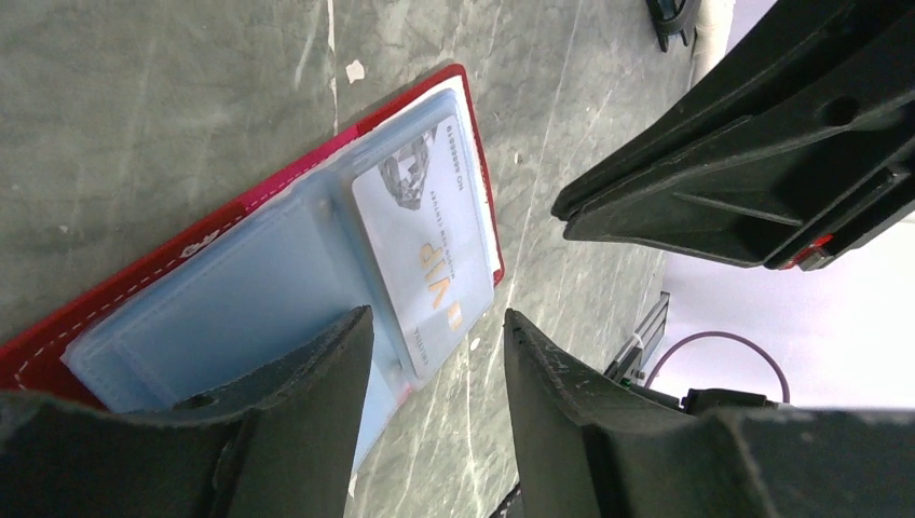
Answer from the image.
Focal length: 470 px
(1) Does the extended centerline of the gripper come within 1 cm of the white credit card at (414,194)? Return a boolean.
Solution: false
(2) Tell me whether the red cover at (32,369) is left or right of the end effector.
Solution: left
(3) Could you estimate how far the white credit card is from the camera?
Solution: ~15.8 cm
